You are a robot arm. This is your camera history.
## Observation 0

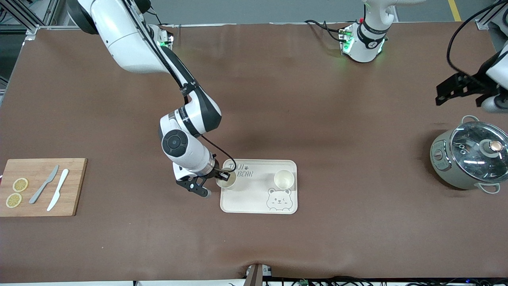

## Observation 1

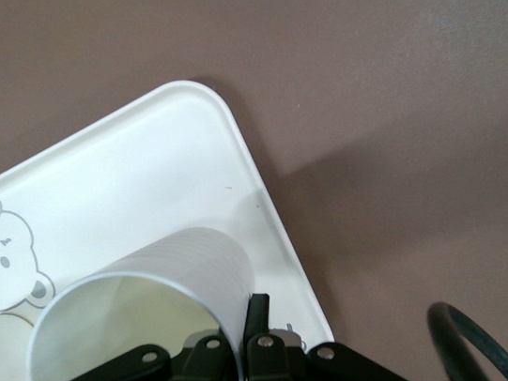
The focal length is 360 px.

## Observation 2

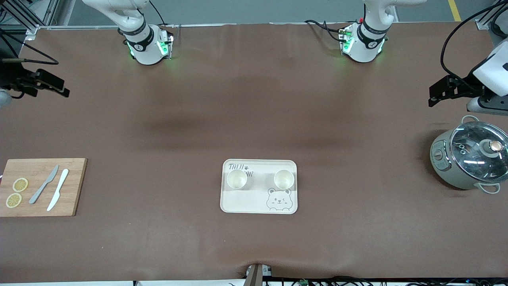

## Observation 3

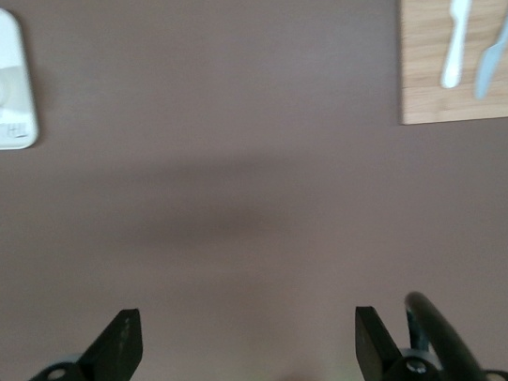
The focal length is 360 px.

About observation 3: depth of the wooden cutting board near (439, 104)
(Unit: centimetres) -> 53.3cm.
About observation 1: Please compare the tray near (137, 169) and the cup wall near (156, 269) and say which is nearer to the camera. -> The cup wall.
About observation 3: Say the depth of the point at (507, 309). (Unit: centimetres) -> 60.9cm.
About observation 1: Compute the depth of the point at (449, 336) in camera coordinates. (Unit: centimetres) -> 14.2cm.
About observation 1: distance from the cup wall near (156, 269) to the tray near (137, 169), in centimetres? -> 14.6cm.
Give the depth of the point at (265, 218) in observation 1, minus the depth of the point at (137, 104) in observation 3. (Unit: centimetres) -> -35.6cm.
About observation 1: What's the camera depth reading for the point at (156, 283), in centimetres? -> 19.6cm.
